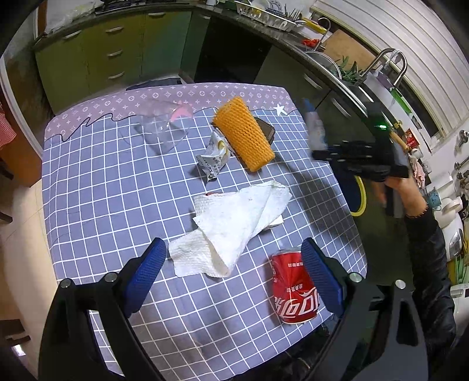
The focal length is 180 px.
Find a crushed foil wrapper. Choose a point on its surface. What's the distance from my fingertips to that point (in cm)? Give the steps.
Where the fingertips would meet: pixel (232, 239), depth ~ 13.1 cm
Crushed foil wrapper: pixel (213, 158), depth ~ 26.8 cm
Ahead = object depth - fingertip depth = 26.8 - 13.1 = 13.7 cm
Right of the fingertips ~ -2.8 cm
Down from the fingertips ~ -8.5 cm
Distance = sqrt(ahead**2 + right**2 + down**2) = sqrt(13.7**2 + (-2.8)**2 + (-8.5)**2) = 16.4 cm
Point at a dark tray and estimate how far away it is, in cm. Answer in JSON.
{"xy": [268, 130], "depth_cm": 34.9}
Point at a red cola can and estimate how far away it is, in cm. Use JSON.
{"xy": [294, 289], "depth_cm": 20.3}
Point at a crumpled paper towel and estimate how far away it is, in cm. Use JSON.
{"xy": [231, 229], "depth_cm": 21.9}
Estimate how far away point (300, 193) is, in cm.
34.3
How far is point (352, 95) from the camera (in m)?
0.595
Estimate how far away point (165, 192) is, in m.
0.262
